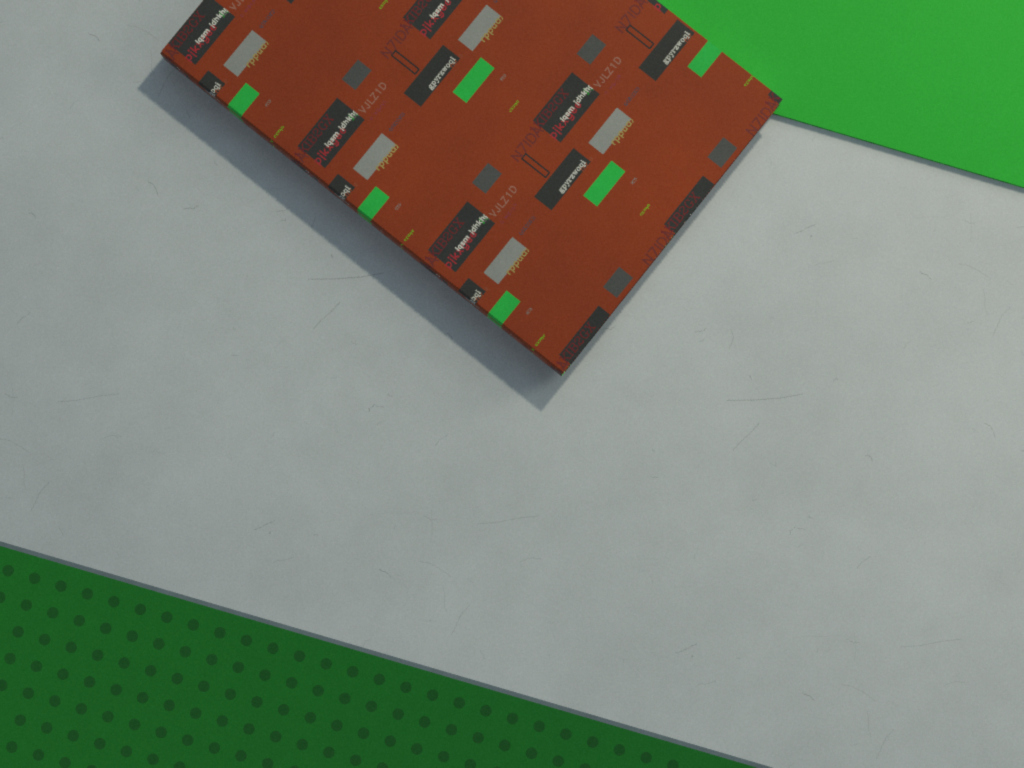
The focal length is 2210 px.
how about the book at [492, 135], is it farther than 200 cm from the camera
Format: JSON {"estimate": false}
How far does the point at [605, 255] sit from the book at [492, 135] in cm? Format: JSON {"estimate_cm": 6.9}
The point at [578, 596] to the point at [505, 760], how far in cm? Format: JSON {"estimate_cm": 62.7}
